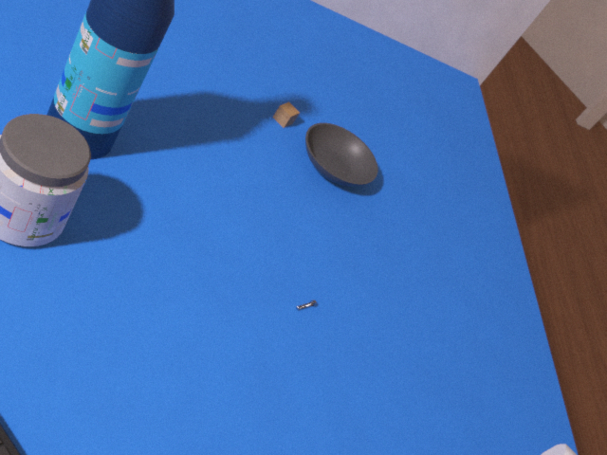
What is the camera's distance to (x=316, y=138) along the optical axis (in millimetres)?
1086

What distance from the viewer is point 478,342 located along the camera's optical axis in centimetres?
99.8

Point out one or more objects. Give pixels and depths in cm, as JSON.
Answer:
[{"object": "bowl", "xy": [340, 154], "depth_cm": 110.3}, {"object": "cube", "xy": [285, 115], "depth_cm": 107.9}]

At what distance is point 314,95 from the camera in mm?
1176

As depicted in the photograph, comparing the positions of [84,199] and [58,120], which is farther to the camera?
[84,199]

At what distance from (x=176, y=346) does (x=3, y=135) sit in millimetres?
247

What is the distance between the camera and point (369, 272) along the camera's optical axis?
983 mm

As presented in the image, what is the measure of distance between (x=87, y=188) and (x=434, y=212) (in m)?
0.492

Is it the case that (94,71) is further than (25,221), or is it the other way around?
(94,71)

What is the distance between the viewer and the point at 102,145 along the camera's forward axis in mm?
872

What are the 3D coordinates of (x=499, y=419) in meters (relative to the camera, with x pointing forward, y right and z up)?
(0.928, 0.221, -0.216)

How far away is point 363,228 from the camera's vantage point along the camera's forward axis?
3.387ft

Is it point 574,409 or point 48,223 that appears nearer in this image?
point 48,223

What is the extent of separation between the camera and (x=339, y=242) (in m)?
0.992

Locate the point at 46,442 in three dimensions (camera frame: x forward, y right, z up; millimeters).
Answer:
(657, -205, -171)

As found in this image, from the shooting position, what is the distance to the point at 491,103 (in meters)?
3.187

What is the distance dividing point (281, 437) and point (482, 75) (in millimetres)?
905

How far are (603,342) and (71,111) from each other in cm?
208.2
